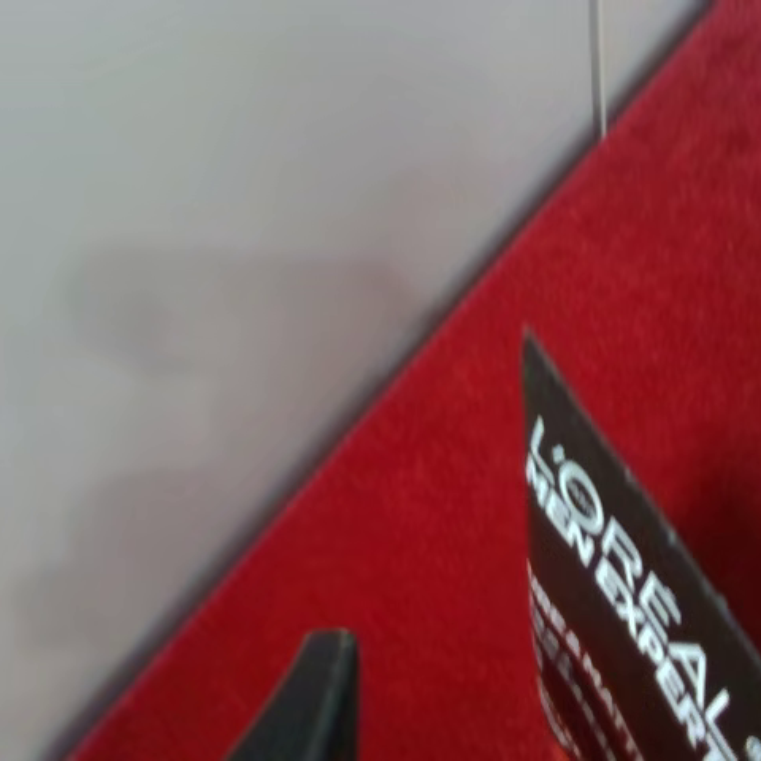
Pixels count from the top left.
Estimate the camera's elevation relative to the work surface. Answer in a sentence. The camera is at 227mm.
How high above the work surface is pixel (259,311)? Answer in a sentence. Its height is 52mm.
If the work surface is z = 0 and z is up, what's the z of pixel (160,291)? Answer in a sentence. Its height is 78mm.
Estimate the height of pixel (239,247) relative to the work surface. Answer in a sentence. It's 71mm up.
